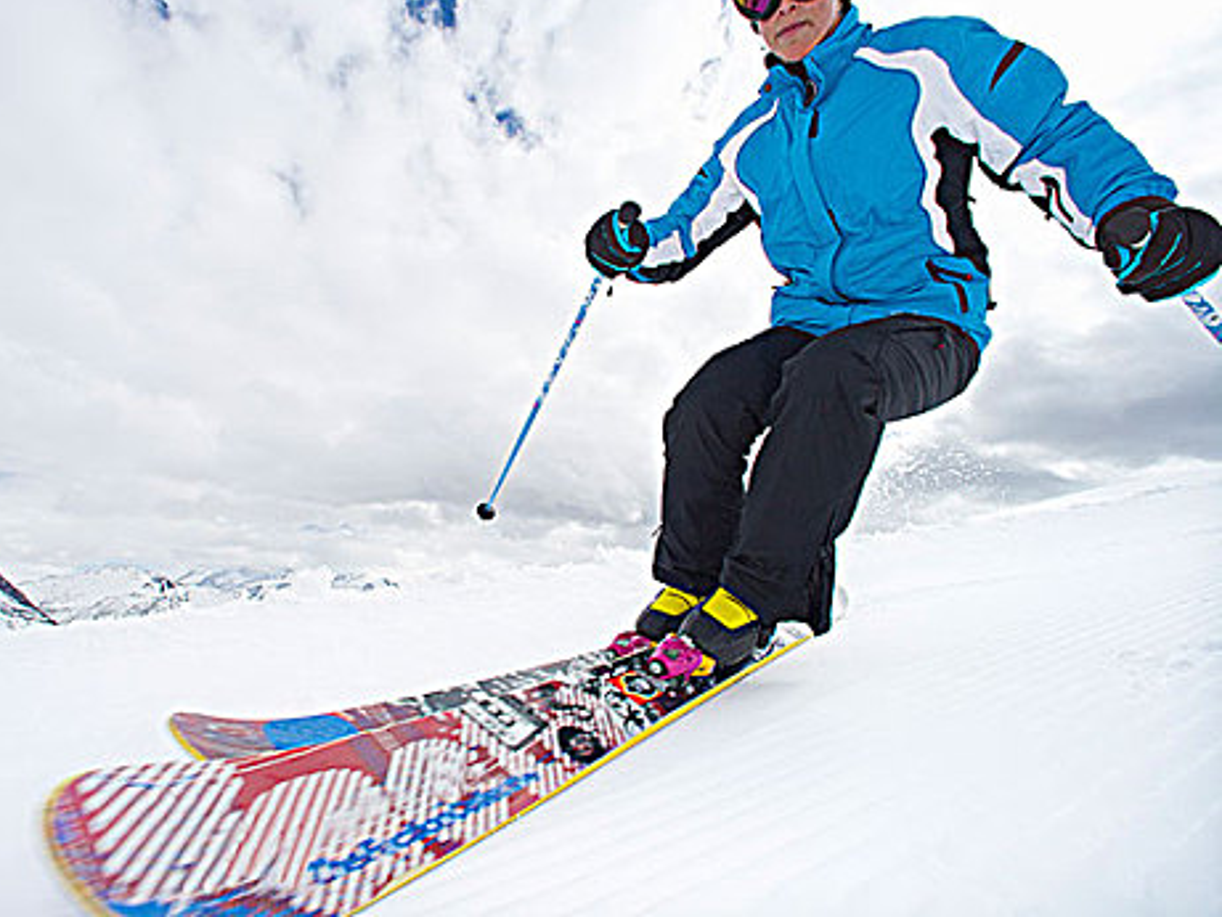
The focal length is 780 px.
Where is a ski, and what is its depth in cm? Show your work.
Location: (345, 719)
Edges: (186, 746), (600, 661)
Apparent size = sqrt((600 - 186)**2 + (746 - 661)**2) = 423 px
True size ~ 67.9 cm
Distance from the camera = focal length * true size / apparent size = 780 * 67.9 / 423 = 125.2 cm
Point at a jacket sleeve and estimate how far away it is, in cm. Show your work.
Location: (1037, 128)
Edges: (939, 43), (1122, 202)
Apparent size = sqrt((1122 - 939)**2 + (202 - 43)**2) = 242 px
True size ~ 39.5 cm
Distance from the camera = focal length * true size / apparent size = 780 * 39.5 / 242 = 127.3 cm
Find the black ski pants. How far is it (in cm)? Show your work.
Location: (793, 454)
Edges: (677, 587), (910, 316)
Apparent size = sqrt((910 - 677)**2 + (587 - 316)**2) = 357 px
True size ~ 57.3 cm
Distance from the camera = focal length * true size / apparent size = 780 * 57.3 / 357 = 125.2 cm
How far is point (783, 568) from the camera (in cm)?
121.1
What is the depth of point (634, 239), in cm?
180.4
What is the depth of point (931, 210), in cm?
136.5
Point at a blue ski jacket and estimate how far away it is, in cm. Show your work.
Location: (894, 173)
Edges: (650, 231), (1106, 125)
Apparent size = sqrt((1106 - 650)**2 + (231 - 125)**2) = 468 px
True size ~ 83.3 cm
Distance from the camera = focal length * true size / apparent size = 780 * 83.3 / 468 = 138.8 cm
